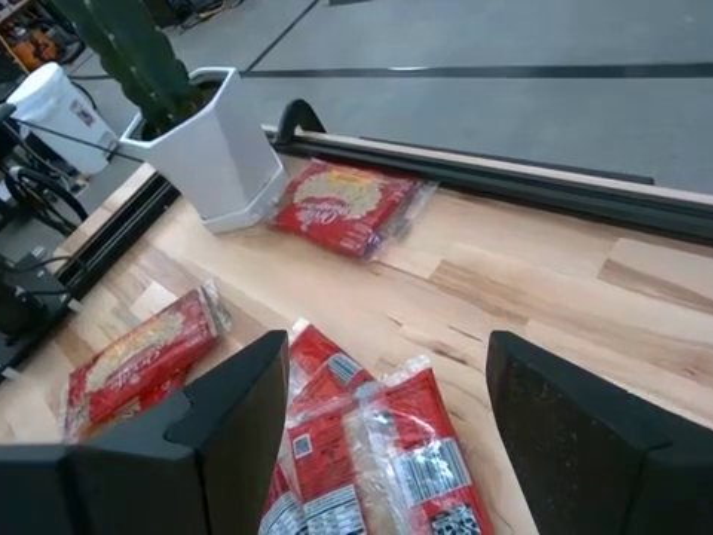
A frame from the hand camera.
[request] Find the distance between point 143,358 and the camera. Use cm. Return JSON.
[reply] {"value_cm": 45.4}
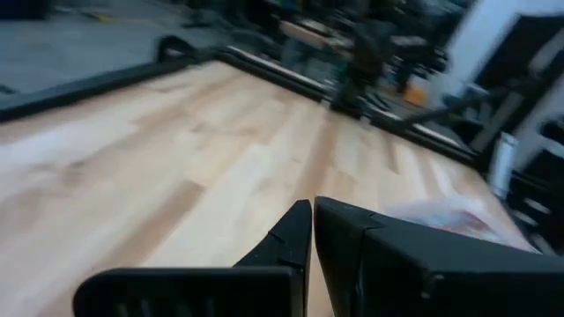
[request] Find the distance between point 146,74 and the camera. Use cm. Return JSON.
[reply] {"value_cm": 53.1}
